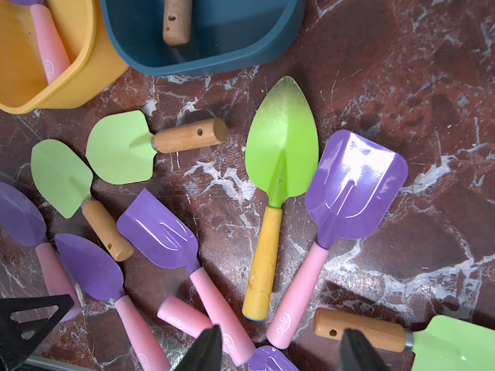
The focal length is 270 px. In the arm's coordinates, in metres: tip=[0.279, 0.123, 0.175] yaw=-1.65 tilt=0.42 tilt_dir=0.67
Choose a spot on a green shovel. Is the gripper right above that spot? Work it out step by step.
Green shovel: at (472, 362)
Where the gripper would land: (331, 218)
Offset right in the picture ≈ 0.129 m
Offset up in the picture ≈ -0.115 m
Picture right, in the arm's axes = (cos(yaw), sin(yaw)) = (cos(-1.65), sin(-1.65)) = (-0.079, -0.997)
Picture up, in the arm's axes = (-sin(yaw), cos(yaw)) = (0.997, -0.079)
Move = offset right × picture right + offset up × picture up = 0.129 × (-0.079, -0.997) + (-0.115) × (0.997, -0.079) = (-0.125, -0.120) m
Target = tip + move = (0.279, 0.123) + (-0.125, -0.120) = (0.154, 0.003) m
Distance to move = √((-0.125)² + (-0.120)²) = 0.173 m
Lined up (within 0.02 m)? 0.173 ≥ 0.02, so no
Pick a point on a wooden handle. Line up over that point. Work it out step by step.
Wooden handle: at (386, 335)
Where the gripper would land: (331, 218)
Offset right in the picture ≈ 0.054 m
Offset up in the picture ≈ -0.093 m
Picture right, in the arm's axes = (cos(yaw), sin(yaw)) = (cos(-1.65), sin(-1.65)) = (-0.079, -0.997)
Picture up, in the arm's axes = (-sin(yaw), cos(yaw)) = (0.997, -0.079)
Move = offset right × picture right + offset up × picture up = 0.054 × (-0.079, -0.997) + (-0.093) × (0.997, -0.079) = (-0.097, -0.046) m
Target = tip + move = (0.279, 0.123) + (-0.097, -0.046) = (0.182, 0.077) m
Distance to move = √((-0.097)² + (-0.046)²) = 0.107 m
Lined up before moving (within 0.02 m)? 0.107 ≥ 0.02, so no
